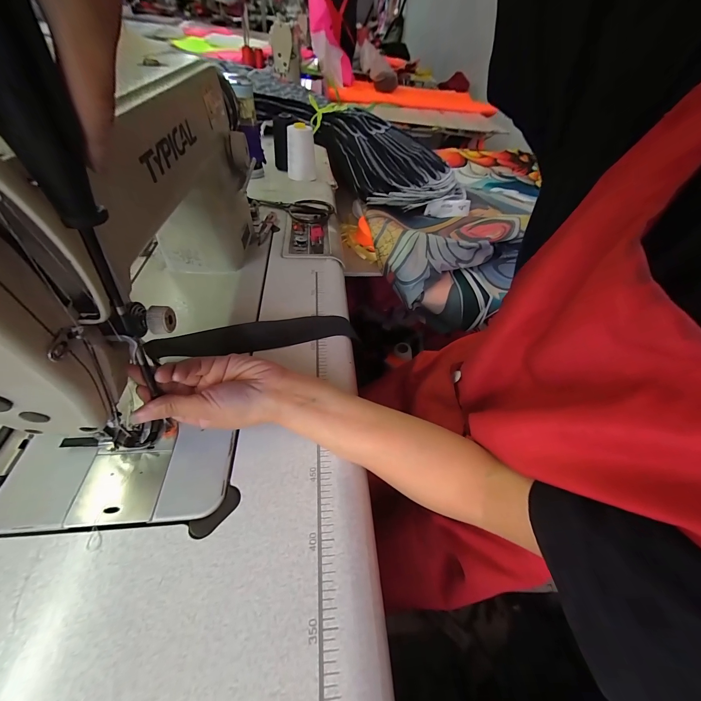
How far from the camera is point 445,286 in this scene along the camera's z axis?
28.74 inches

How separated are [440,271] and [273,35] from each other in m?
1.607

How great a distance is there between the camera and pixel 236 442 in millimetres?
271

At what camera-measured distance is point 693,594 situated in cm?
12.4

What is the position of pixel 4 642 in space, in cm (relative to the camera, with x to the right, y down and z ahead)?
(-21.3, 18.0, 18.2)

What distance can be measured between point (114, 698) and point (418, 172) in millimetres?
1180

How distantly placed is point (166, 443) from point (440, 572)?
36.0cm

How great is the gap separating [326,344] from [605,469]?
0.892 feet

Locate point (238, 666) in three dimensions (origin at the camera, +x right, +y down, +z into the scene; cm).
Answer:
(-6.9, 19.5, 18.1)

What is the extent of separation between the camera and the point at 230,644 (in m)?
0.187

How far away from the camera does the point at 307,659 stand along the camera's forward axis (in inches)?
7.30

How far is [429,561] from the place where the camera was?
0.382 m

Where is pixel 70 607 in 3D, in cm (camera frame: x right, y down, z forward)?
(-18.4, 16.9, 19.4)

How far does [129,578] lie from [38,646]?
0.167 feet

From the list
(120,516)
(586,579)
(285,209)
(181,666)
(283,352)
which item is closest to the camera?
(586,579)

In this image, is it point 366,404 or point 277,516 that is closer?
point 277,516

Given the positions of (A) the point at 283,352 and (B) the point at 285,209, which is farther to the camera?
(B) the point at 285,209

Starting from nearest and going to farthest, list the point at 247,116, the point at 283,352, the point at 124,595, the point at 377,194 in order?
1. the point at 124,595
2. the point at 283,352
3. the point at 377,194
4. the point at 247,116

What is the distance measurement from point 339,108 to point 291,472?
1.220 metres

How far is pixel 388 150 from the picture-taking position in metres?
0.997

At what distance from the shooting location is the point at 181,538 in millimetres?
222

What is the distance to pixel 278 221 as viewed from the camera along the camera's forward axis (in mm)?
555

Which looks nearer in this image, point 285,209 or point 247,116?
point 285,209
